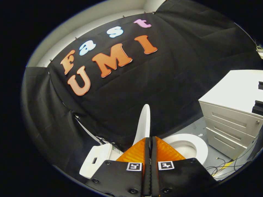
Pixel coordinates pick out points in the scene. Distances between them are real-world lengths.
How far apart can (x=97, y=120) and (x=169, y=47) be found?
1513 millimetres

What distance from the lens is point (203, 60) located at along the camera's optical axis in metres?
0.77

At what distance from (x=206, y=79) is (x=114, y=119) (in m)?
1.41

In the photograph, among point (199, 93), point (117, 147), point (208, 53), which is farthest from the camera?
point (117, 147)

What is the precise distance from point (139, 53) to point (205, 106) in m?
0.92

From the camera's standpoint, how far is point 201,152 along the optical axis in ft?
0.89

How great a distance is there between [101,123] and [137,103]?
677 millimetres

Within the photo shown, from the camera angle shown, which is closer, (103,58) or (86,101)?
(103,58)

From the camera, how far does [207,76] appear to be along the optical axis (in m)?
0.86

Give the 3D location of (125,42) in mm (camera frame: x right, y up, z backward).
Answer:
(-115, 793, -906)

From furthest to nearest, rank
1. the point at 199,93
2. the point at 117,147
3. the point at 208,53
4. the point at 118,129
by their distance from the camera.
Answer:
the point at 117,147, the point at 118,129, the point at 199,93, the point at 208,53

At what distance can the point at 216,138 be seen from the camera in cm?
38.5

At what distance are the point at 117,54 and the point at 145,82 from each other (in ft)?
1.66

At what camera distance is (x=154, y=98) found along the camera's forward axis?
1033mm

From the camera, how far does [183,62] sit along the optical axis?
0.89 m

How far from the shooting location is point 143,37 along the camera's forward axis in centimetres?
88.2

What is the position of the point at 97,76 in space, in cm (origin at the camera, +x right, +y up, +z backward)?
(-41.7, 29.3, -100.6)

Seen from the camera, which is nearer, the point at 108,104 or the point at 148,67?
the point at 148,67

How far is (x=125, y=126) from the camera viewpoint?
118.5 cm

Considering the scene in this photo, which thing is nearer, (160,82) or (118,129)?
(160,82)

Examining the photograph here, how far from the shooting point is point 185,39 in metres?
0.77

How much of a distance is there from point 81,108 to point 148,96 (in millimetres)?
1011

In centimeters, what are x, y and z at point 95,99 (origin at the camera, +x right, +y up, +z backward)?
(-46.8, -0.6, -108.6)
